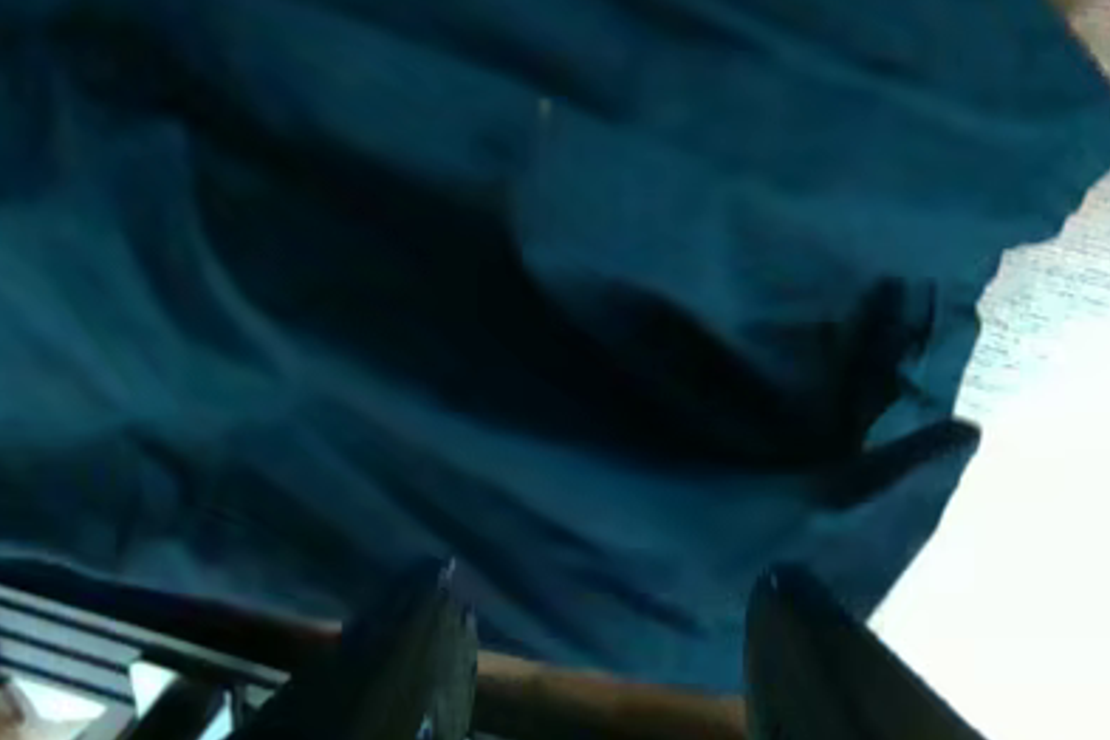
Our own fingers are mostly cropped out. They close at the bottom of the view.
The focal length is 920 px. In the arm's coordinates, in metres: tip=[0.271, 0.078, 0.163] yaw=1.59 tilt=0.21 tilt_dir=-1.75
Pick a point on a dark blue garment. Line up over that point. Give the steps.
Dark blue garment: pixel (340, 224)
Going straight down, the gripper lands at: (728, 298)
Gap right in the picture ~ -0.100 m
Gap up in the picture ~ 0.015 m
Picture right, in the arm's axes = (cos(yaw), sin(yaw)) = (cos(1.59), sin(1.59)) = (-0.019, 1.000)
Picture up, in the arm's axes = (-sin(yaw), cos(yaw)) = (-1.000, -0.019)
Move = gap right * picture right + gap up * picture up = -0.100 * (-0.019, 1.000) + 0.015 * (-1.000, -0.019) = (-0.013, -0.100) m
New position = tip + move = (0.271, 0.078) + (-0.013, -0.100) = (0.258, -0.022) m
Distance to move = sqrt((-0.013)**2 + (-0.100)**2) = 0.101 m
Lined up to begin with (within 0.02 m)? 0.101 >= 0.02, so no
